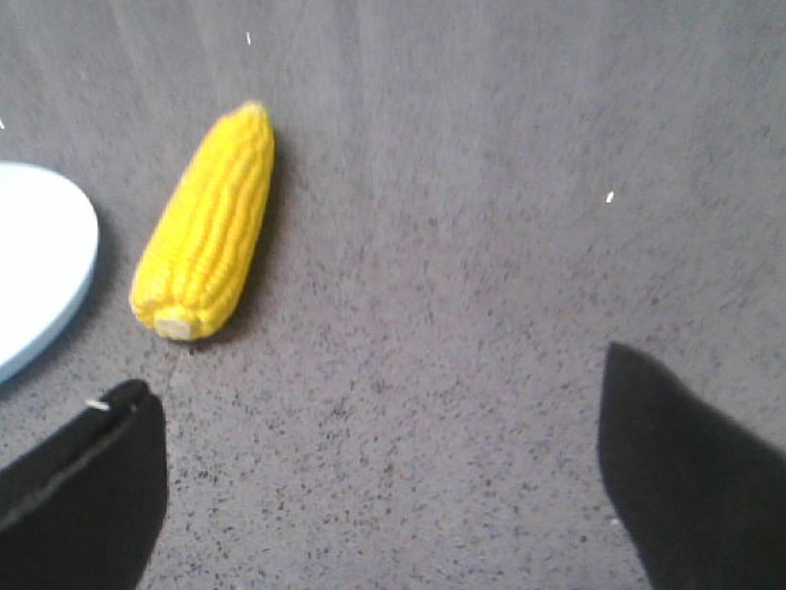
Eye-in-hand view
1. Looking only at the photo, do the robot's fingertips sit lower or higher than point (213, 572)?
Higher
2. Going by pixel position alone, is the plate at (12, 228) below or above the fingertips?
Above
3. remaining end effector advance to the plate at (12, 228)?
29.4 centimeters
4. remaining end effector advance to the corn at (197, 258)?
21.2 centimeters
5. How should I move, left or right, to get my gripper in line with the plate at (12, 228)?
Left
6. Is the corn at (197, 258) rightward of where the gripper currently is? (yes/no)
No
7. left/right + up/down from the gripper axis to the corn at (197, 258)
8.9 centimeters left, 5.8 centimeters down
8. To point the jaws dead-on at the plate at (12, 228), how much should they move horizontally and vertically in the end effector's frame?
22.1 centimeters left, 7.3 centimeters down
